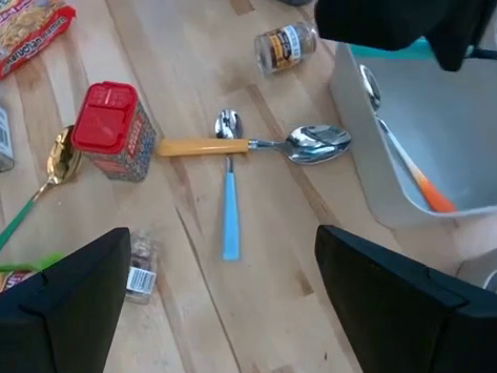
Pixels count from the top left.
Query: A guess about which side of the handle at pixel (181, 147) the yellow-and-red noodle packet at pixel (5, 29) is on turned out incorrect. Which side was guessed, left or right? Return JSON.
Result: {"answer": "right"}
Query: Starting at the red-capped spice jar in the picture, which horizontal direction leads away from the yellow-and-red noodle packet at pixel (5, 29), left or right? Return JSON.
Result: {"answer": "right"}
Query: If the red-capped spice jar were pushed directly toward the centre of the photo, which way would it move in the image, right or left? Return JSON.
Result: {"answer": "right"}
